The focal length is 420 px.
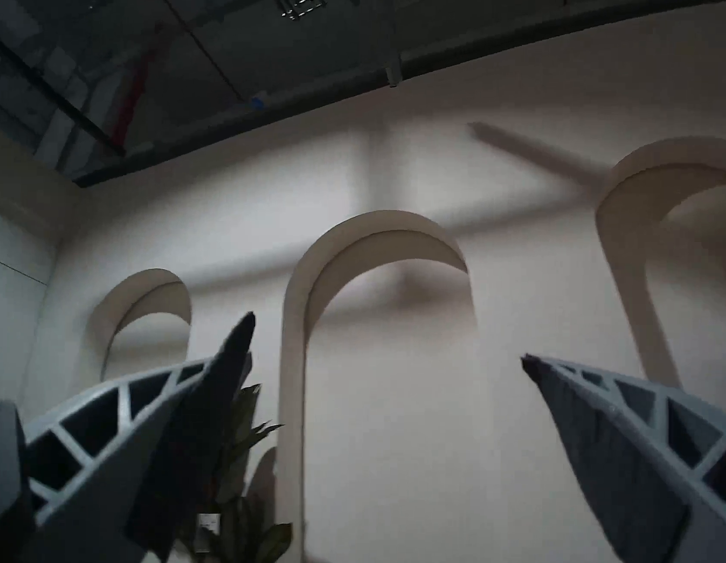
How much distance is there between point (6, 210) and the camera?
2262mm

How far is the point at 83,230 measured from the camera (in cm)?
264.5

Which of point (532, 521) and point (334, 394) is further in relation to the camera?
point (334, 394)

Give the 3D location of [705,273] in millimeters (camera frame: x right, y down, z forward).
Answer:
(1290, -11, 1409)

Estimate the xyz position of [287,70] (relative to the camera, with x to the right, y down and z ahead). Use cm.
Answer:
(-78.1, -209.1, 403.1)

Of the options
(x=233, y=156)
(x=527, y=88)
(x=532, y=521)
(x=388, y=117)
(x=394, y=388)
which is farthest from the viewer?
(x=233, y=156)

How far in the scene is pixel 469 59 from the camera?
2.077 m

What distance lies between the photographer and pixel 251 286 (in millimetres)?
1941

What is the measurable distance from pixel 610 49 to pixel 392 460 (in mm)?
2060

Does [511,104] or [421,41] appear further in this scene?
[421,41]

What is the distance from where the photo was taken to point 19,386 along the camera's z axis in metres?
2.217

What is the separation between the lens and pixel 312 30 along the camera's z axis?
365.4 cm

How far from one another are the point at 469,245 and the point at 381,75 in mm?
1165

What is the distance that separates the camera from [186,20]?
350.5 centimetres

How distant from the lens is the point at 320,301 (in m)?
2.008

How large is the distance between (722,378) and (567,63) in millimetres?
1498

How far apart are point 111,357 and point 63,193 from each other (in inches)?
46.48

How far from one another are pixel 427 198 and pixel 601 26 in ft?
4.237

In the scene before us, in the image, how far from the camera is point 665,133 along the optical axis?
147.8 cm

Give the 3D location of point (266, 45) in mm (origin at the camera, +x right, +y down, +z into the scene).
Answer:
(-945, -2227, 3786)

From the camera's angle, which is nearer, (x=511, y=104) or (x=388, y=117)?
(x=511, y=104)

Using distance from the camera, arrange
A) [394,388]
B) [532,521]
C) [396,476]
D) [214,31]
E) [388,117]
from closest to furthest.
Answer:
[532,521]
[396,476]
[394,388]
[388,117]
[214,31]

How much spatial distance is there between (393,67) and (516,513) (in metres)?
2.014
